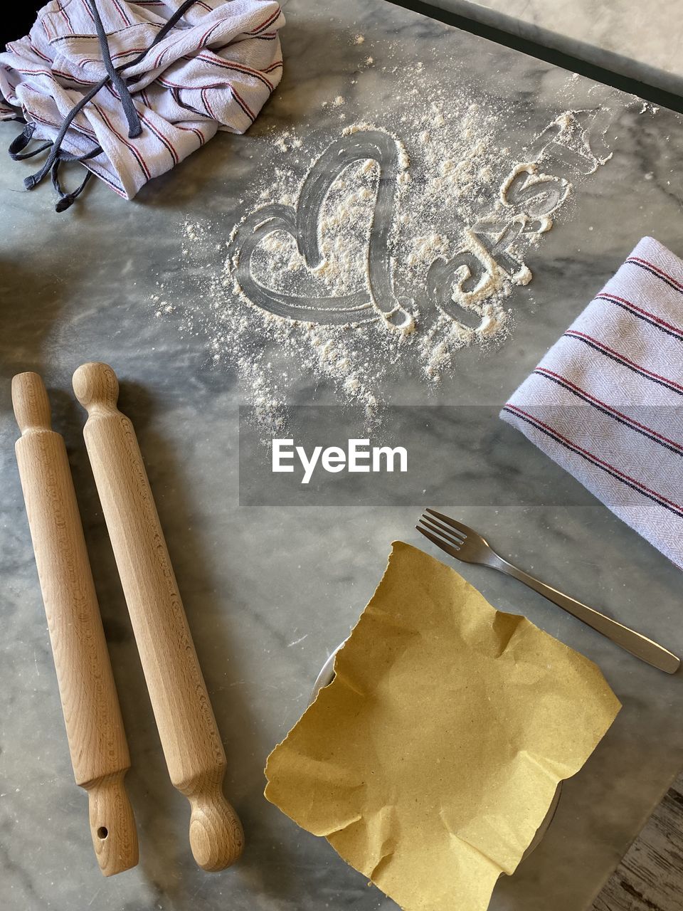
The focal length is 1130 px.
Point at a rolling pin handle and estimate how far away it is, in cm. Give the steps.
Location: (112, 823)
Edge pixels: (106, 775), (119, 872)
Size in the image = sqrt((119 - 106)**2 + (872 - 775)**2) = 98 px
Physical size ~ 6.7 cm
Depth = focal length * physical size / size in the image = 1130 * 6.7 / 98 = 77.3 cm
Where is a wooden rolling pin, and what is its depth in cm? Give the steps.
Location: (156, 622)
Edge pixels: (91, 364), (222, 866)
Size in the image = sqrt((222 - 91)**2 + (866 - 364)**2) = 519 px
Physical size ~ 36.8 cm
Depth = focal length * physical size / size in the image = 1130 * 36.8 / 519 = 80.1 cm
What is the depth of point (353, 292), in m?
0.88
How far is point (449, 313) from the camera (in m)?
0.86
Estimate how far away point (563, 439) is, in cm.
78.6
